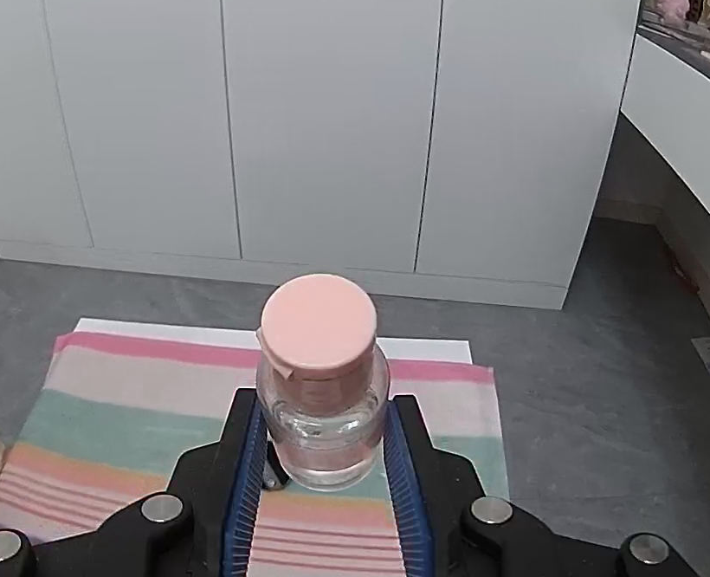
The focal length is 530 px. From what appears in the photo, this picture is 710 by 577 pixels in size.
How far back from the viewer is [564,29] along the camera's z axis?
976 millimetres

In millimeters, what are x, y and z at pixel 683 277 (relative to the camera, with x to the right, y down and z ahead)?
(1134, -29, 1590)

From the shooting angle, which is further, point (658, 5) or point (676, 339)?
point (676, 339)

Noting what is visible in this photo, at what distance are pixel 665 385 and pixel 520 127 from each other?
76.9 centimetres

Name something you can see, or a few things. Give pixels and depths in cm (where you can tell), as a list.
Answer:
- pink cap [317,332]: 9.0 cm
- clear glass bottle [324,444]
- cloth [142,444]: 54.2 cm

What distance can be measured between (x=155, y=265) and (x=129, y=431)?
100.2 cm

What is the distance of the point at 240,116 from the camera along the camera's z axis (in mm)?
1171

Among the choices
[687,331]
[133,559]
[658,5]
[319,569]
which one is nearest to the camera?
[133,559]

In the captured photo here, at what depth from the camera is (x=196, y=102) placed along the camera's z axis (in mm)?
1153

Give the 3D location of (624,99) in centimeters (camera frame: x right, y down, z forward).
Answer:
(61.3, -41.7, 103.9)

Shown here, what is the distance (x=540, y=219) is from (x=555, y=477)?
623 mm

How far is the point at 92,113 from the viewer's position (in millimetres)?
1177

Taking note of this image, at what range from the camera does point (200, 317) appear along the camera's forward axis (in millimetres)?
1362

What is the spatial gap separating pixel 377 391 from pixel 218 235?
4.411ft

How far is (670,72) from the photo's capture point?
0.826 m

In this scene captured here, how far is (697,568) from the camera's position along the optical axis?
2.722 feet

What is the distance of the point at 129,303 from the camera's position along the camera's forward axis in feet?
4.557

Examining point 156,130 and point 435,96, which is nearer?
point 435,96
